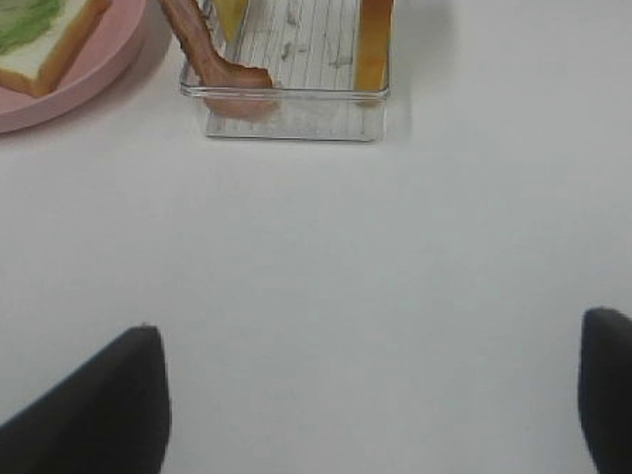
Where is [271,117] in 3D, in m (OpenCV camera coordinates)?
(-0.029, -0.078, 0.461)

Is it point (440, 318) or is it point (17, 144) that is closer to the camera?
point (440, 318)

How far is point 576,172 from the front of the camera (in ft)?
1.462

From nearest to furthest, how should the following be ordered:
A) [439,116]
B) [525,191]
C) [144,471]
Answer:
[144,471] → [525,191] → [439,116]

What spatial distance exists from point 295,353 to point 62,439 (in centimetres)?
30.1

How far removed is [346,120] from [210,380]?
0.606ft

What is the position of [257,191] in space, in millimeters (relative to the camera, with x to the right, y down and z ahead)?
(-37, -29, 451)

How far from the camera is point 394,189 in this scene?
1.462ft

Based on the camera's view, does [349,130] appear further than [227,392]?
Yes

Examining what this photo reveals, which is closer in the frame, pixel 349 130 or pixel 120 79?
pixel 349 130

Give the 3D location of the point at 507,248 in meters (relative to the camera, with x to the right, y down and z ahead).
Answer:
(0.114, 0.007, 0.415)

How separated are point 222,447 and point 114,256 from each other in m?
0.136

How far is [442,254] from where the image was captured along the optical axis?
416 millimetres

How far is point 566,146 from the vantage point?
0.460 metres

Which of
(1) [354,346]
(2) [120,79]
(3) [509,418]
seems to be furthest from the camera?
(2) [120,79]

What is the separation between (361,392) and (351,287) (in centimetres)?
6.3

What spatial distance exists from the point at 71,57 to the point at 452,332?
340 millimetres

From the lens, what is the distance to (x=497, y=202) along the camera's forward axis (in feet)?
1.427

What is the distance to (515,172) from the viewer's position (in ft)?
1.471

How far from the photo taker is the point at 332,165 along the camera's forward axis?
18.11 inches

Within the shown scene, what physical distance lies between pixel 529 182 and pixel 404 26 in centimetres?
17.6

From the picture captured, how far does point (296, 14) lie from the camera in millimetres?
553

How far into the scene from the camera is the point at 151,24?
553mm
